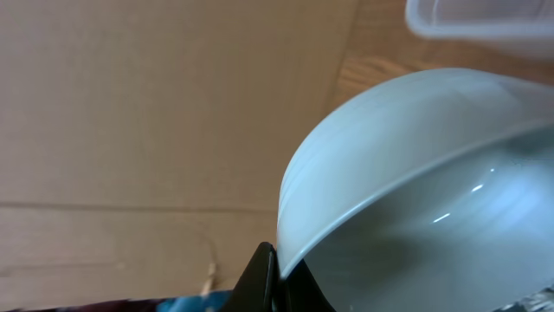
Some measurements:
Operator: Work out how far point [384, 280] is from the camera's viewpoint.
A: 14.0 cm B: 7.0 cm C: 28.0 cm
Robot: A
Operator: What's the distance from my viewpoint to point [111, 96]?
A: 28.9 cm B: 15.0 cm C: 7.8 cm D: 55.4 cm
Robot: A
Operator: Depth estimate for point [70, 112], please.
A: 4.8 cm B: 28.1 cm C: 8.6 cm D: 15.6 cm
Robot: B
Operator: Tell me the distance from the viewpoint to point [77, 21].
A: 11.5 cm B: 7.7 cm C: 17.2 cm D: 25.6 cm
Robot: D
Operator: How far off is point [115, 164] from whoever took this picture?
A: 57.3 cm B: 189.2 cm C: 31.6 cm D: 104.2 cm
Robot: C
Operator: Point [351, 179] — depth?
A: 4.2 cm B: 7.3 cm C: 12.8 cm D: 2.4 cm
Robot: B
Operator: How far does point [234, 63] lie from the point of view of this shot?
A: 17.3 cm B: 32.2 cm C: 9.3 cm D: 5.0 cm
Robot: B
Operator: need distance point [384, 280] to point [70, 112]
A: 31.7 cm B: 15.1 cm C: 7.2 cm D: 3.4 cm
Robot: A
